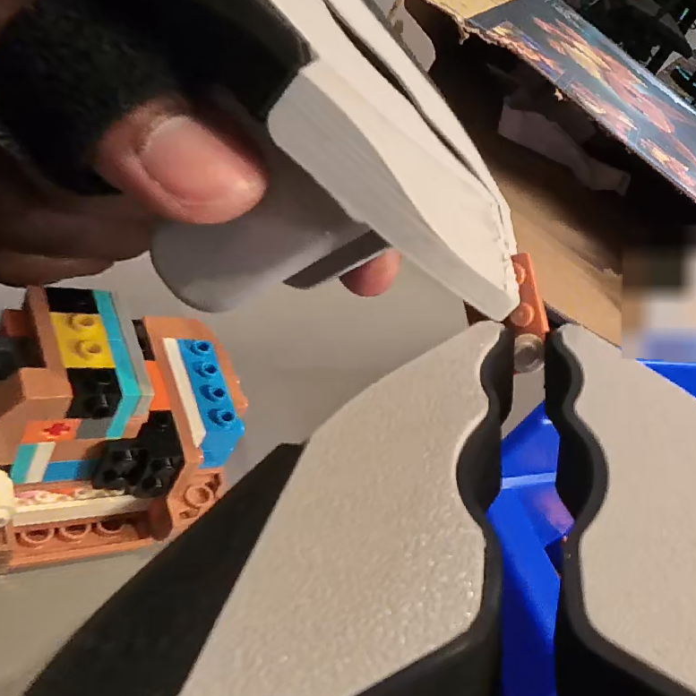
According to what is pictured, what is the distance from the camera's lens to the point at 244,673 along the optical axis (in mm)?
70

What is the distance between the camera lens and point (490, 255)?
0.443 ft

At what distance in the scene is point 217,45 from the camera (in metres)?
0.127

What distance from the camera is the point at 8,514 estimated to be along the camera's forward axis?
17.5cm

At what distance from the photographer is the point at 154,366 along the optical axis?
0.670ft

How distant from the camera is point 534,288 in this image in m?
0.142

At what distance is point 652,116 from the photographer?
495 millimetres
